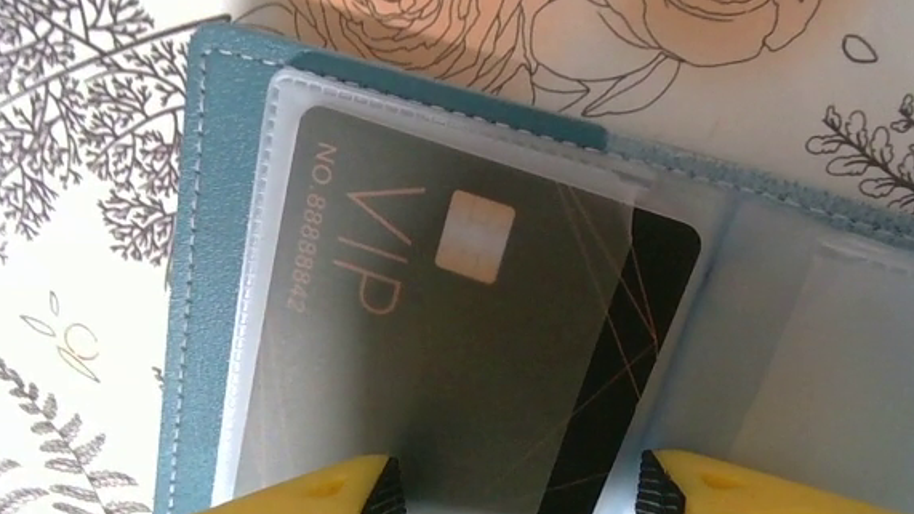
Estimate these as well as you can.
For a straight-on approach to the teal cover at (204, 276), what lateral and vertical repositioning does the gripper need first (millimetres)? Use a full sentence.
In the wrist camera view, aligning the jaws with the teal cover at (204, 276) takes a move of 48 millimeters to the left and 27 millimeters up.
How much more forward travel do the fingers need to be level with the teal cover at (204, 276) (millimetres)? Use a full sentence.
Looking down the gripper's axis, the fingertips are behind the teal cover at (204, 276) by 14 millimeters.
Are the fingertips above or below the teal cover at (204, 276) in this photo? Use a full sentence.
In the photo, the fingertips are below the teal cover at (204, 276).
